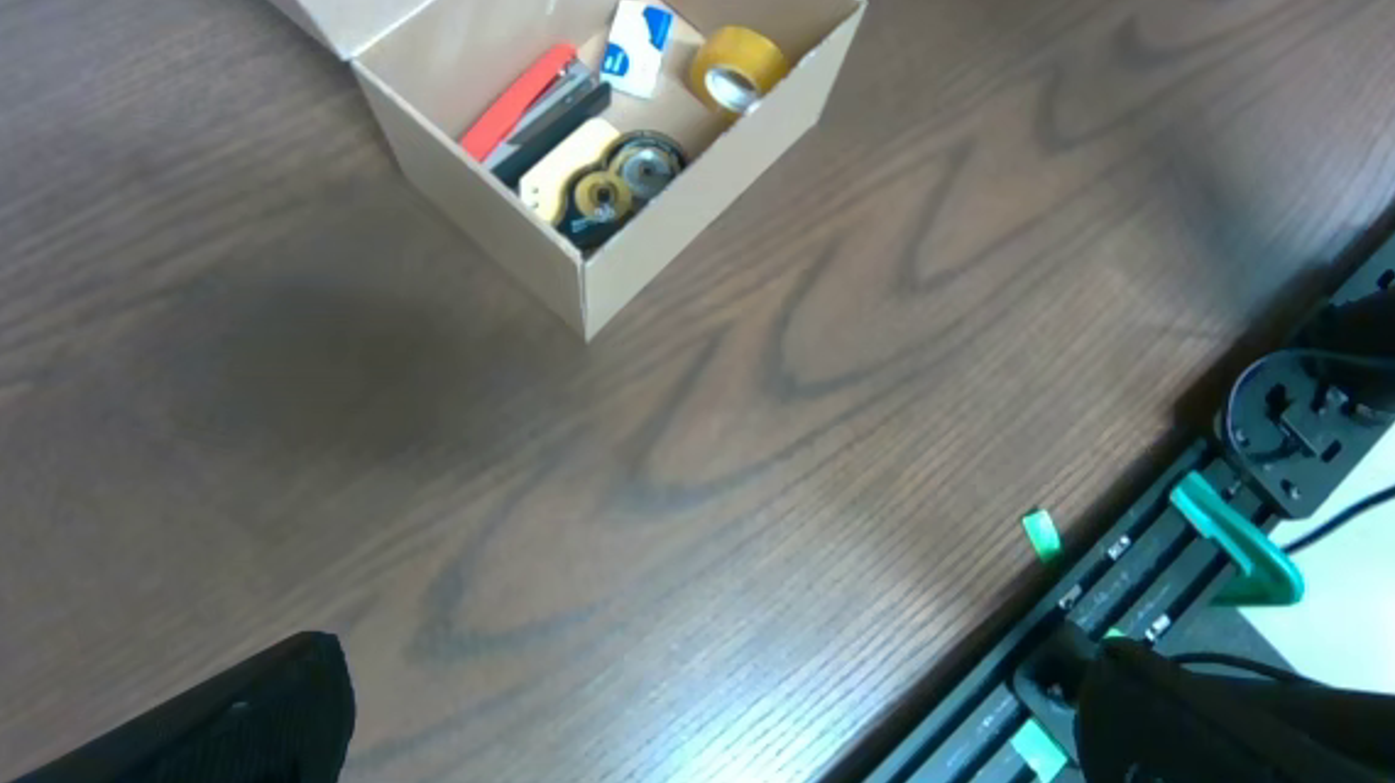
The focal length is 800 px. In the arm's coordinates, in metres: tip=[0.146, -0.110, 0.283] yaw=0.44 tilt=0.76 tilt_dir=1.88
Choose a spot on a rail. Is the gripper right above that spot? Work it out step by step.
Rail: pixel (1146, 605)
Spot straight below the gripper: (628, 646)
Error right in the picture ≈ 0.254 m
Error up in the picture ≈ 0.021 m
Picture right, in the arm's axes = (cos(yaw), sin(yaw)) = (cos(0.44), sin(0.44)) = (0.905, 0.426)
Picture up, in the arm's axes = (-sin(yaw), cos(yaw)) = (-0.426, 0.905)
Move = error right × picture right + error up × picture up = 0.254 × (0.905, 0.426) + 0.021 × (-0.426, 0.905) = (0.221, 0.127) m
New position = tip + move = (0.146, -0.110) + (0.221, 0.127) = (0.367, 0.017) m
Length of the move = √(0.221² + 0.127²) = 0.255 m
Lined up (within 0.02 m)? 0.255 ≥ 0.02, so no
